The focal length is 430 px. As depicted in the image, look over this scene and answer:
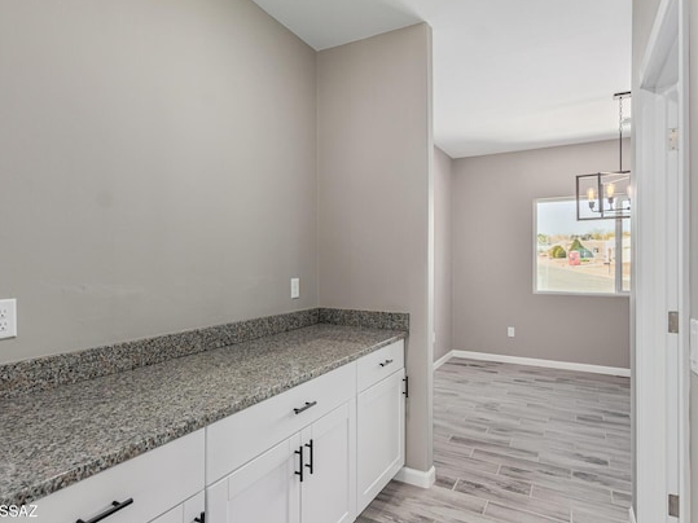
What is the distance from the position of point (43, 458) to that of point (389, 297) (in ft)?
6.31

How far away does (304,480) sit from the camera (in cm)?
163

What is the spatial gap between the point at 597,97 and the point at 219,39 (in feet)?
10.2

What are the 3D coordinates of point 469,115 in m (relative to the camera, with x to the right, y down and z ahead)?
(1.13, -1.37, 4.08)

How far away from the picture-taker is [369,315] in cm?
264

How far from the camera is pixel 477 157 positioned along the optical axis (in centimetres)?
565

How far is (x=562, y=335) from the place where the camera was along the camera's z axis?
5.19 m

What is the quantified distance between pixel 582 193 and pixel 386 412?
13.1 feet

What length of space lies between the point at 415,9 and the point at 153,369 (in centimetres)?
223

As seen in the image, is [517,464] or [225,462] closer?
[225,462]

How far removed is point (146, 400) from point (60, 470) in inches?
16.6

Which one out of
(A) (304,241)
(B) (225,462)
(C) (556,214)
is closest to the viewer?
(B) (225,462)

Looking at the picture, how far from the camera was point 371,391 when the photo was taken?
6.96ft

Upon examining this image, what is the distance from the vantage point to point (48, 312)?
55.2 inches

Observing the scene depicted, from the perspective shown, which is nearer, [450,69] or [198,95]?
[198,95]

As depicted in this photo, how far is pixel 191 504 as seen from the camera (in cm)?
113

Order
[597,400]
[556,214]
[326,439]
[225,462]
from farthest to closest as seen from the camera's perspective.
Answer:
[556,214], [597,400], [326,439], [225,462]

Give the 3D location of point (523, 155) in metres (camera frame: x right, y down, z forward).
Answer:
(2.15, -1.30, 5.37)

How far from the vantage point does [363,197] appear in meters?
2.68

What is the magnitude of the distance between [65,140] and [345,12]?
1663 millimetres

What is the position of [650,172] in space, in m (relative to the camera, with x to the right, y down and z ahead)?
(1.26, -0.37, 1.83)

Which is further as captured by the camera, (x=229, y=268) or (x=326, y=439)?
(x=229, y=268)

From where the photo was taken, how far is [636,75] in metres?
1.94
